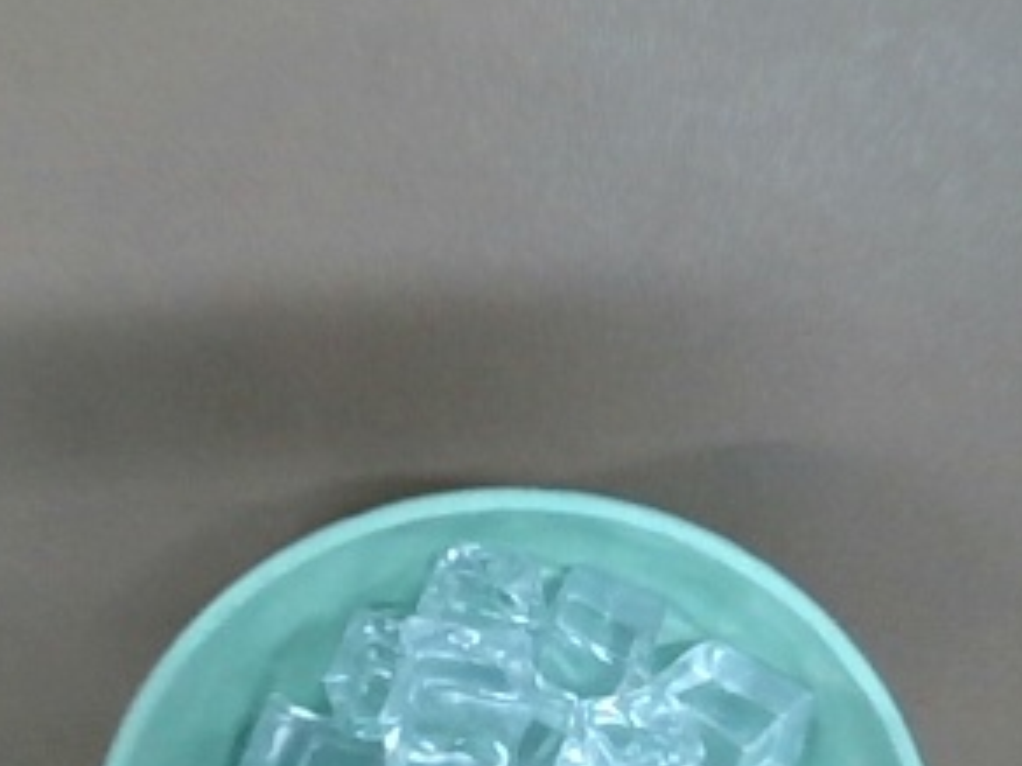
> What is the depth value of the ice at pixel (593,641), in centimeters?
23
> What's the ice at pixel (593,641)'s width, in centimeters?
2
